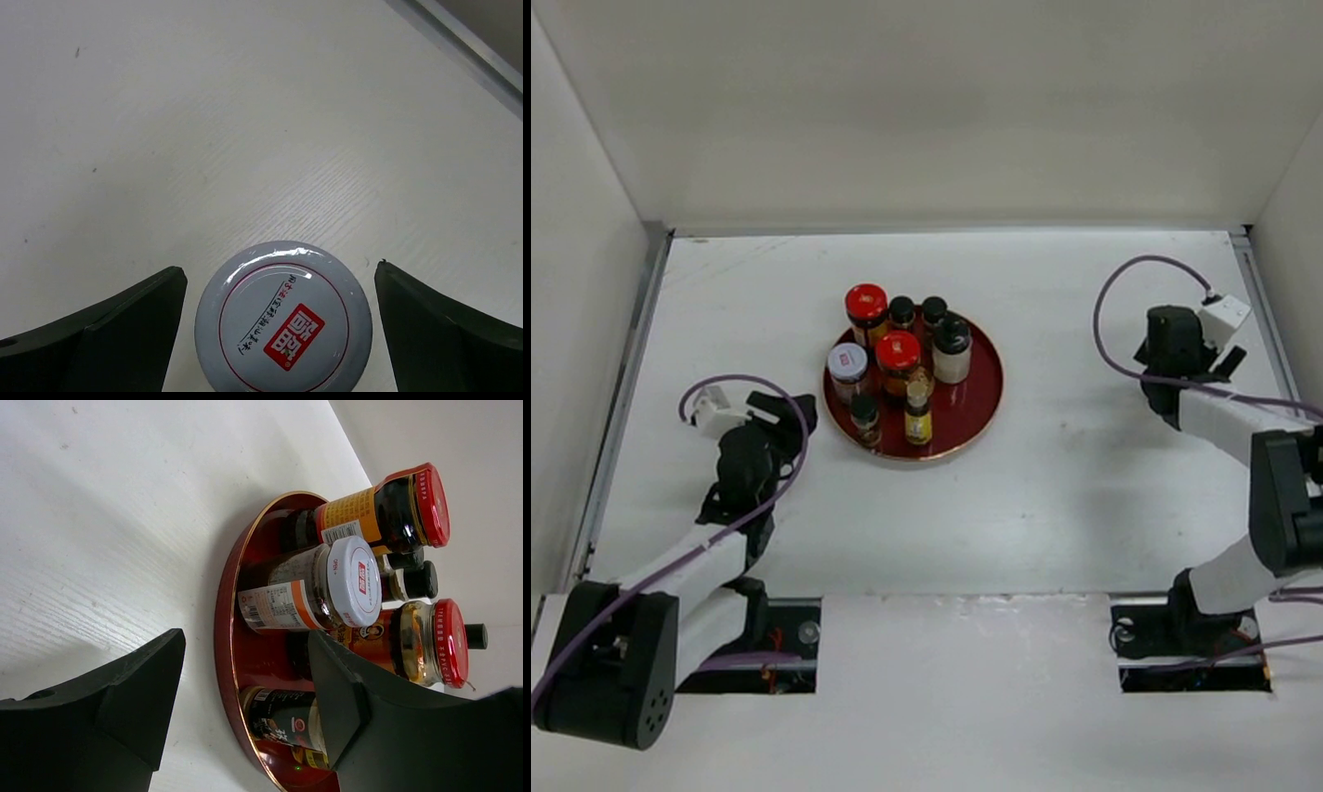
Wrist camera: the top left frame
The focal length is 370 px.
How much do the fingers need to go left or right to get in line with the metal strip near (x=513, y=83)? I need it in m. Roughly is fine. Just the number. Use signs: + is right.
0.16
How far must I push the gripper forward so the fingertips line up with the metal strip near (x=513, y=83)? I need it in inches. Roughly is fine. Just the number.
6
